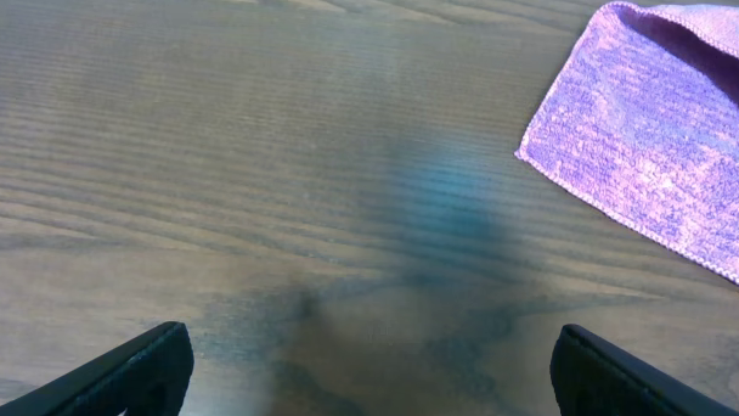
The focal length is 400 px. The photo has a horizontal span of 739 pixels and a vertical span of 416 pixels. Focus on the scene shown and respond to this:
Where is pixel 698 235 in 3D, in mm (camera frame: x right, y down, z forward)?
(168, 14, 200)

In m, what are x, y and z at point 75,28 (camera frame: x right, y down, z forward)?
(-0.190, -0.116, 0.252)

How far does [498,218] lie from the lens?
0.661 feet

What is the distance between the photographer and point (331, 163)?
21.3 centimetres

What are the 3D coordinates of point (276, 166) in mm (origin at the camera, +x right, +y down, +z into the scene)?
(-50, -22, 210)

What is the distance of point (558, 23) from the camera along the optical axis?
0.274 metres

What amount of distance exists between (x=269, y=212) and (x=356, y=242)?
4.7cm

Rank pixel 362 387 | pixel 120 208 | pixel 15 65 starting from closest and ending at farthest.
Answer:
1. pixel 362 387
2. pixel 120 208
3. pixel 15 65

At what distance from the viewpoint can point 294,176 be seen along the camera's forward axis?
208 mm

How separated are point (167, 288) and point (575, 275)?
19.1 cm

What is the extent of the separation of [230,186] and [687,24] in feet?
0.982

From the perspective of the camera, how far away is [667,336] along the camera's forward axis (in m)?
0.178

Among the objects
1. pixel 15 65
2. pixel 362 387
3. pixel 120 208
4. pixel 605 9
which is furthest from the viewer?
pixel 605 9

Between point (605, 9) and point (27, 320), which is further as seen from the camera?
point (605, 9)

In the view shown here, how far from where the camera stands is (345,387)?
16.3cm

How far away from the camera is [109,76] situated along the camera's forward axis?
23.5 centimetres

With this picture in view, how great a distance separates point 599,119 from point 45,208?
0.304 metres

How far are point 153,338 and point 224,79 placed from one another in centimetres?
19.2

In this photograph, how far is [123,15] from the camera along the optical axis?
0.853 ft

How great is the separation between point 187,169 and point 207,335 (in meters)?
0.088

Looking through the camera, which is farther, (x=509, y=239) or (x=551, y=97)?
(x=551, y=97)

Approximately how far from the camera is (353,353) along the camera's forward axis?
16.9 cm
